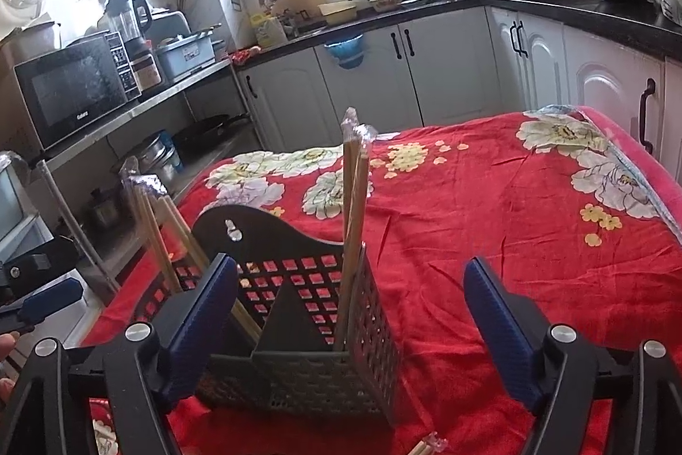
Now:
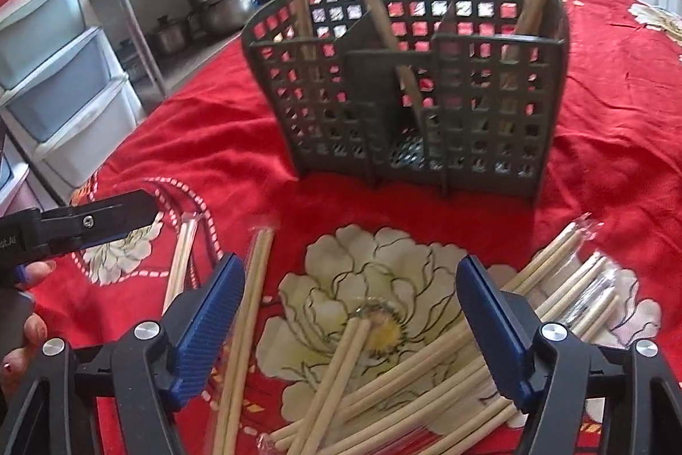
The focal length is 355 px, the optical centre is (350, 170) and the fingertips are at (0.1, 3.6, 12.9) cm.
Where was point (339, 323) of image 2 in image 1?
out of view
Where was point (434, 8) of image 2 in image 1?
[273, 281]
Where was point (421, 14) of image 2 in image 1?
[265, 286]
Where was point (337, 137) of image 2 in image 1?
[223, 390]
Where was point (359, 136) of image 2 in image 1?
[237, 392]
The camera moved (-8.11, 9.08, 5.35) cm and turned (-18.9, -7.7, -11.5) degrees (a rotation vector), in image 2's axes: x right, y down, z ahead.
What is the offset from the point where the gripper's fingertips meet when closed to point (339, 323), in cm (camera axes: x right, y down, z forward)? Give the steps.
In image 1: out of view, so can't triangulate
Depth ~ 16.4 cm
Right of the camera ~ -0.5 cm
Down from the camera ~ 7.6 cm
Offset = (right, down, depth) - fingertips = (-0.5, 7.6, 16.4) - (0.1, 3.6, 12.9) = (-0.6, 4.0, 3.5) cm
Would the fingertips close on that exact spot? no
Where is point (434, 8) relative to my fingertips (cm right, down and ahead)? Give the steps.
In image 1: (273, 281)
Lens distortion: too large to triangulate
Depth ~ 20.6 cm
Right of the camera ~ 5.4 cm
Down from the camera ~ -10.4 cm
Offset = (right, down, depth) - fingertips = (5.4, -10.4, 20.6) - (0.1, 3.6, 12.9) = (5.3, -14.0, 7.7) cm
Would the fingertips close on that exact spot? no
